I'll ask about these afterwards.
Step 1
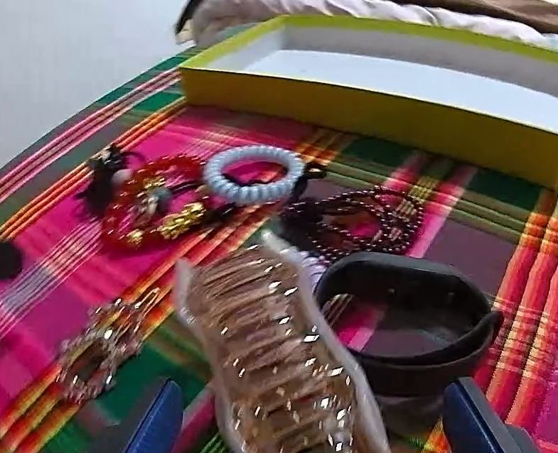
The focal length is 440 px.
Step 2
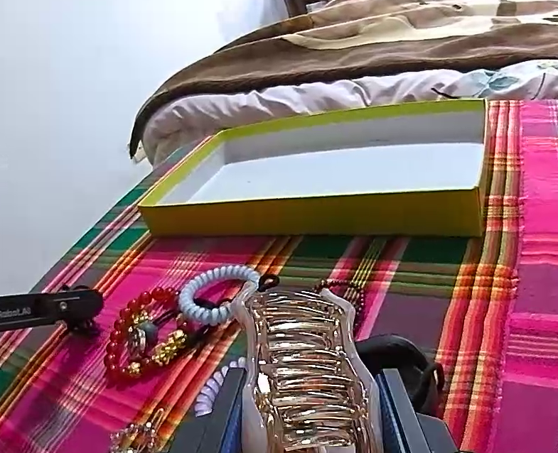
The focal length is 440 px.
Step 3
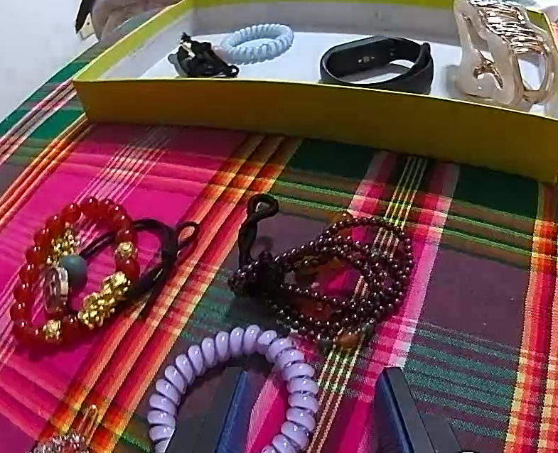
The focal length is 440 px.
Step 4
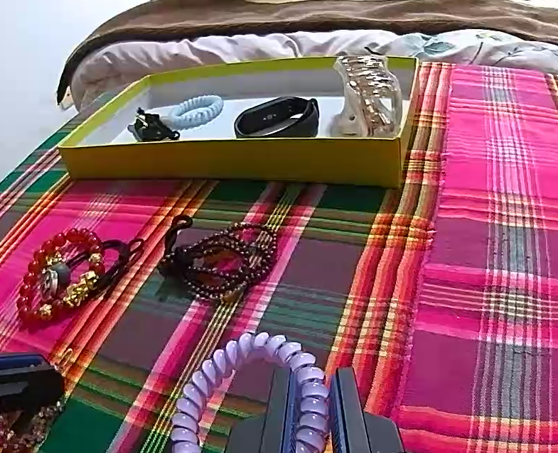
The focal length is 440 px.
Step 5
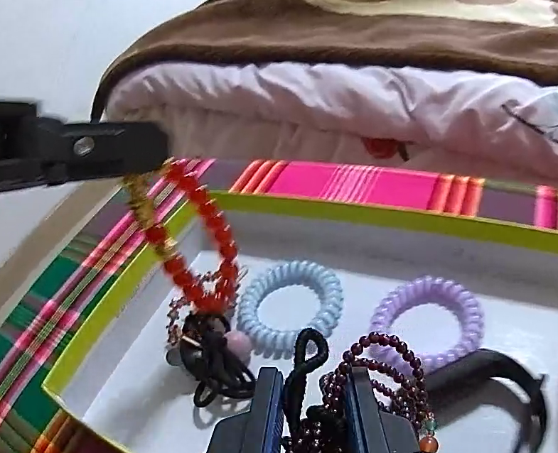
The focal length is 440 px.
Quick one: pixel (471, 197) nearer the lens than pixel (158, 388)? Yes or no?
No
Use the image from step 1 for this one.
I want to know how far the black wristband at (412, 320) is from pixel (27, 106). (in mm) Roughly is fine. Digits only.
1438
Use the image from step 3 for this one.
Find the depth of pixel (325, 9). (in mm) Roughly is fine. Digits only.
301
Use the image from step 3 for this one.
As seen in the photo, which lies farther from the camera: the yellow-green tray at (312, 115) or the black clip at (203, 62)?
black clip
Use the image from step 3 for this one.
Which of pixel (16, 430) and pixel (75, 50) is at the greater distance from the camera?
pixel (75, 50)
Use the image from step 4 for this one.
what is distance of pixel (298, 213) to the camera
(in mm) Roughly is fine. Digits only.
255
